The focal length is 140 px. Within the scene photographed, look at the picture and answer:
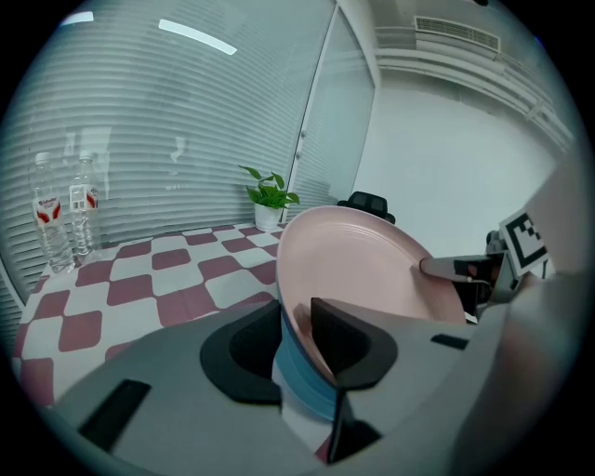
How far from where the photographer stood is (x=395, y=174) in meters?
1.275

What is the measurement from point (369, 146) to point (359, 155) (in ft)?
0.731

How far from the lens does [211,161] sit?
368mm

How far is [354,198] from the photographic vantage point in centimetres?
115.5

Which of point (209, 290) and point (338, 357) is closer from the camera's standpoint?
point (338, 357)

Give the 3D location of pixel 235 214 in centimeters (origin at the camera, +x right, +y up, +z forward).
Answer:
(-23.5, 8.0, 52.0)

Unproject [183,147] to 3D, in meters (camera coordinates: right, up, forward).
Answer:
(-0.310, 0.242, 0.287)

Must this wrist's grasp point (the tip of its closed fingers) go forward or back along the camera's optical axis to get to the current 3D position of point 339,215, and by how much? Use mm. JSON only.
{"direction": "forward", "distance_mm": 85}

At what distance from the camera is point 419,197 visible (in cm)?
119.9

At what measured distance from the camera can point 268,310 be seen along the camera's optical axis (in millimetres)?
80

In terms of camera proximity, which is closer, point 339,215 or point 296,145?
point 339,215

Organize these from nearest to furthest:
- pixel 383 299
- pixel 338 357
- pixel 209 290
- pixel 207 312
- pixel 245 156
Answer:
pixel 338 357, pixel 383 299, pixel 207 312, pixel 209 290, pixel 245 156

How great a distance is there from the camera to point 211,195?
41.5 centimetres

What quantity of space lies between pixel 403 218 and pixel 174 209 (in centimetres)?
185.0

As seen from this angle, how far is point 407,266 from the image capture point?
0.170 metres

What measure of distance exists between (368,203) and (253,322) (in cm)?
129.5

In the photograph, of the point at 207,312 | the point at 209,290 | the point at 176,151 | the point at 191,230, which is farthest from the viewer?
the point at 191,230

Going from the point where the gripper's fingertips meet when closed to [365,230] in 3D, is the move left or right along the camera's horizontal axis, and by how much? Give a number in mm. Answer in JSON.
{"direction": "right", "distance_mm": 101}

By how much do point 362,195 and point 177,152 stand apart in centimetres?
126.1

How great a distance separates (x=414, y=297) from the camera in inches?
5.64

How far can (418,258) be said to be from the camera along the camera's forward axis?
17.0 centimetres

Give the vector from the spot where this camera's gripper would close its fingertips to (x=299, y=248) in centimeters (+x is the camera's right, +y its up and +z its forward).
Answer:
(-0.4, 3.9, 3.4)

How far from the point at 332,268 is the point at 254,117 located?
21.57 inches

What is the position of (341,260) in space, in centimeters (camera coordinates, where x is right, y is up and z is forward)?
(5.4, -3.1, 15.9)

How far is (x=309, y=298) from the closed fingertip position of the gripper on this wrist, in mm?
14

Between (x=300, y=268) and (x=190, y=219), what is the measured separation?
434mm

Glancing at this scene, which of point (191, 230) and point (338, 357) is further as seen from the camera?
point (191, 230)
